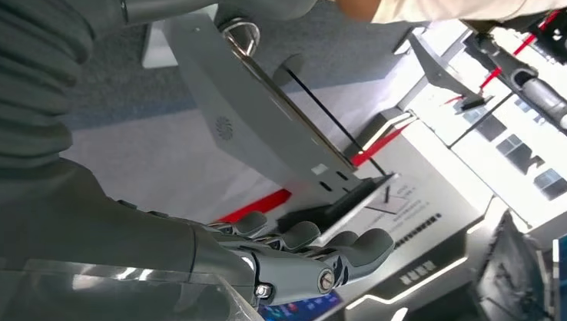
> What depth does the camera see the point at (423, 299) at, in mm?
The estimated depth of the point at (423, 299) from the camera is 5503 mm.
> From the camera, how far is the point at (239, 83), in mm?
Relative to the camera, the point at (239, 83) sits at a depth of 1238 mm.
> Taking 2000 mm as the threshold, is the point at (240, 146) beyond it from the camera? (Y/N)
N.
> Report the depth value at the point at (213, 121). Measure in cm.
The point at (213, 121) is at a depth of 123.0 cm.
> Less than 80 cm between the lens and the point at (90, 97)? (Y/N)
N.
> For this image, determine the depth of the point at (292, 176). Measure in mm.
The point at (292, 176) lies at roughly 1069 mm from the camera.
